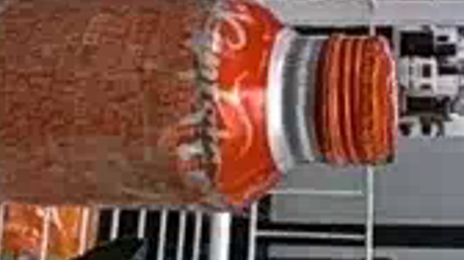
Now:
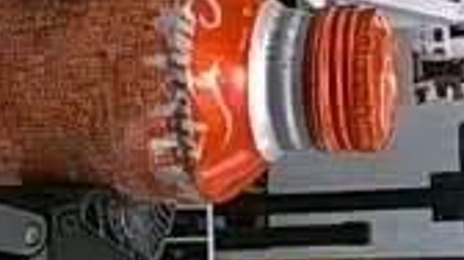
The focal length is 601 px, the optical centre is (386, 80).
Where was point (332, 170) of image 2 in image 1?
[346, 199]
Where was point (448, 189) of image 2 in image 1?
out of view
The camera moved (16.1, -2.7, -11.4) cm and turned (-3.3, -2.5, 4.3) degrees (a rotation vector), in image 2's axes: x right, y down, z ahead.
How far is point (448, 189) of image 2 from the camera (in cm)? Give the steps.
In image 1: out of view, so can't triangulate
Estimated depth: about 136.0 cm
